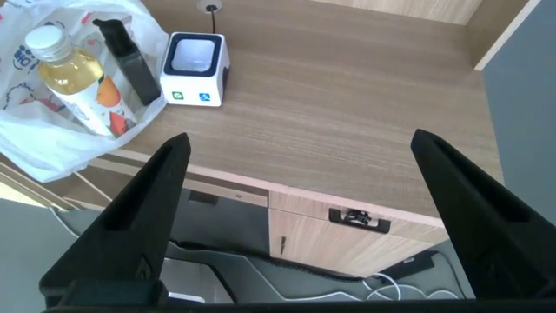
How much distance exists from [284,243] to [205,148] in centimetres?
43.5

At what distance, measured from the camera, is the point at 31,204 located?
111.4cm

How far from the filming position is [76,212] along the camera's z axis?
1.092 metres

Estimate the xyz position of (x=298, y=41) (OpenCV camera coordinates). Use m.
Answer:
(0.044, -0.236, 0.585)

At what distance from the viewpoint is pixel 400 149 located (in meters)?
0.481

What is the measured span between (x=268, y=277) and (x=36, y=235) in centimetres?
89.5

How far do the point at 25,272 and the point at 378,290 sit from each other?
4.219 feet

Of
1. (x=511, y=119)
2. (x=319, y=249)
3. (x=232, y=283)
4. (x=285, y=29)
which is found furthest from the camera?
(x=511, y=119)

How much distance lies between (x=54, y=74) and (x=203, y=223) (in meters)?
0.838

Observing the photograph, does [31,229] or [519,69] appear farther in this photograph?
[519,69]

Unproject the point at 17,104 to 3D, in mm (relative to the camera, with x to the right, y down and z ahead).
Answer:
(-412, -80, 445)

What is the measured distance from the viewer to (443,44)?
604mm

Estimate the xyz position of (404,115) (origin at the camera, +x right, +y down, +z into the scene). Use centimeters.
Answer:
(23.2, -7.3, 51.4)

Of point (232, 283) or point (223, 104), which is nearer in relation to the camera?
point (223, 104)

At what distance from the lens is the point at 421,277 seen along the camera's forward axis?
1080 millimetres

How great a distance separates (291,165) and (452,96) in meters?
0.353

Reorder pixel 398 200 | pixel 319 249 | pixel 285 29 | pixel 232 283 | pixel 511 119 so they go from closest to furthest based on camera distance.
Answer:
pixel 398 200
pixel 285 29
pixel 319 249
pixel 232 283
pixel 511 119

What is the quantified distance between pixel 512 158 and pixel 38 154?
1733 millimetres

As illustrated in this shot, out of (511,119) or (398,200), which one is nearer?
(398,200)

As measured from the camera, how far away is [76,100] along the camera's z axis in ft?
1.145

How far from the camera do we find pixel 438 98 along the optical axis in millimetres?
537

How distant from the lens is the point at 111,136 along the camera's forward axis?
0.418 m

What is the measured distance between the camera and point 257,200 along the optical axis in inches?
21.53
